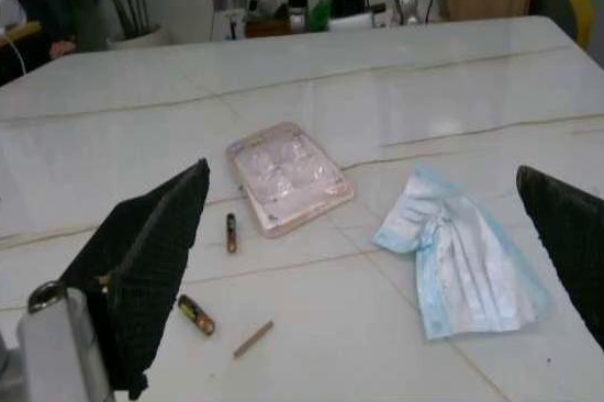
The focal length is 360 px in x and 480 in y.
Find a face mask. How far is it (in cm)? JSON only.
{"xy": [477, 285], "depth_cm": 28.9}
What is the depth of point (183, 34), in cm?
269.3
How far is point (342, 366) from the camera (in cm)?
25.6
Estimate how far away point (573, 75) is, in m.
0.542
